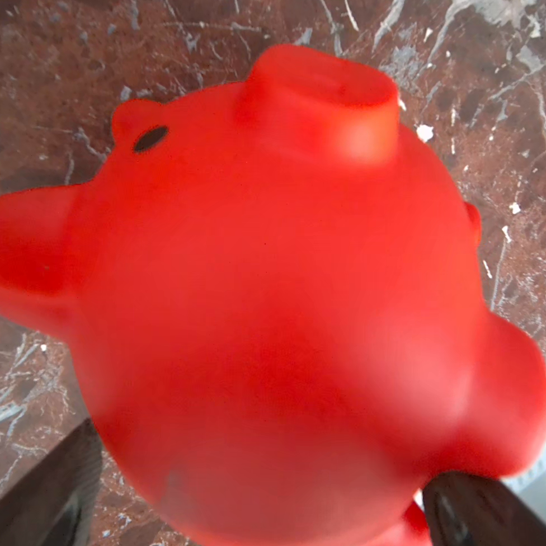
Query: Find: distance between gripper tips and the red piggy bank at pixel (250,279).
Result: About 0.054 m.
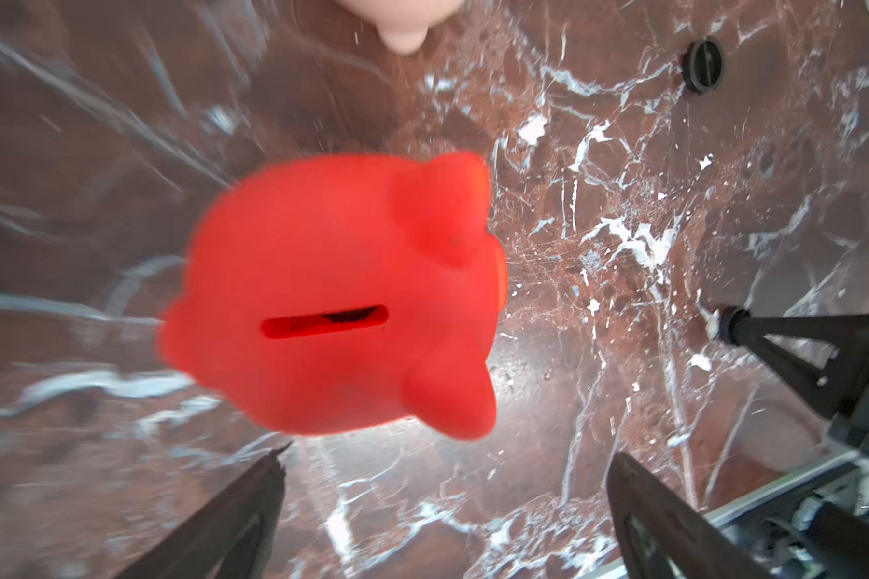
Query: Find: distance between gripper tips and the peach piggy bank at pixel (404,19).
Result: About 0.169 m.
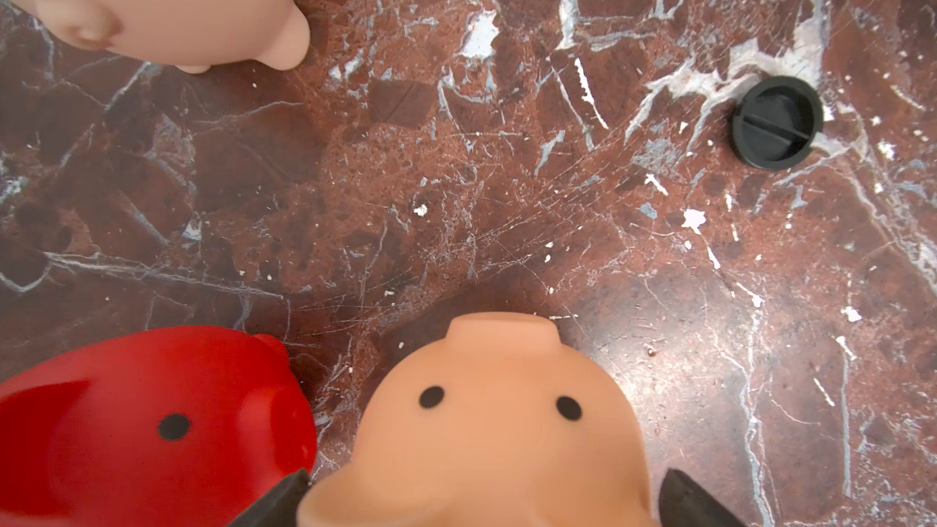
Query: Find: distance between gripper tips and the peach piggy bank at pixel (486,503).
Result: About 0.018 m.
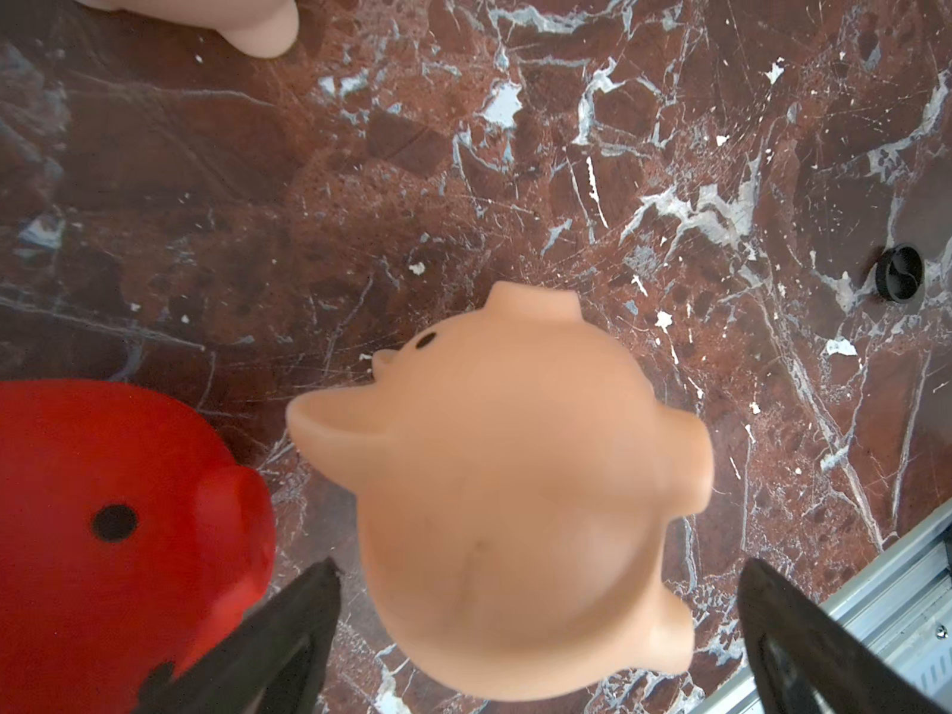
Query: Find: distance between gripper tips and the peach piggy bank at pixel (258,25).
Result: About 0.188 m.
